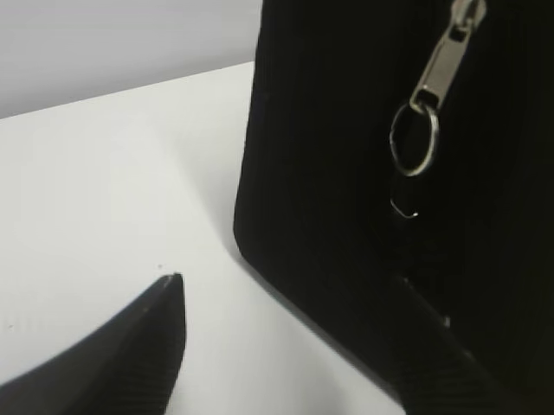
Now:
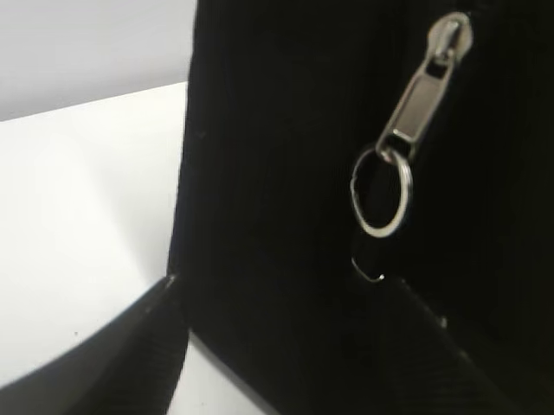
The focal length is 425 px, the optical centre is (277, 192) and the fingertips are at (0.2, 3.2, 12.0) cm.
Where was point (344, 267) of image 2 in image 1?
[383, 208]
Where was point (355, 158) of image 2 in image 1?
[393, 113]
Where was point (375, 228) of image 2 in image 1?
[408, 169]
